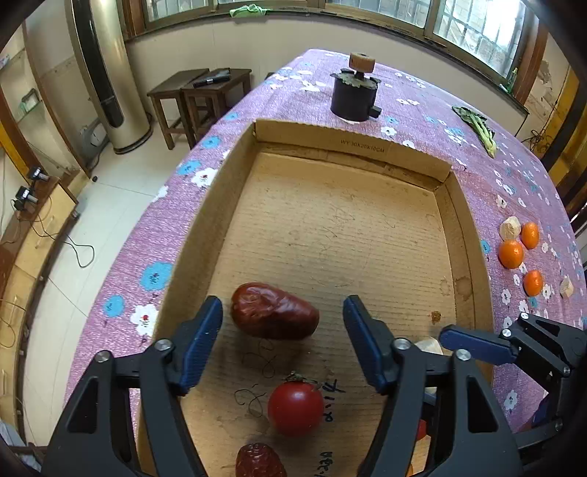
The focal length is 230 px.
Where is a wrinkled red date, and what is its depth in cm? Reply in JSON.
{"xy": [268, 312], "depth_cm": 11.2}
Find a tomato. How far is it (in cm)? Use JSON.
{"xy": [296, 404], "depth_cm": 8.6}
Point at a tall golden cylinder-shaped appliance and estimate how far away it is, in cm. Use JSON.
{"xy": [129, 118], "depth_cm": 120.7}
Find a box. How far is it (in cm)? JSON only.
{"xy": [323, 214], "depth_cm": 17.5}
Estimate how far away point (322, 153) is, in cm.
20.0
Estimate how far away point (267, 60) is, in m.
1.008
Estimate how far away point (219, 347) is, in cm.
12.2
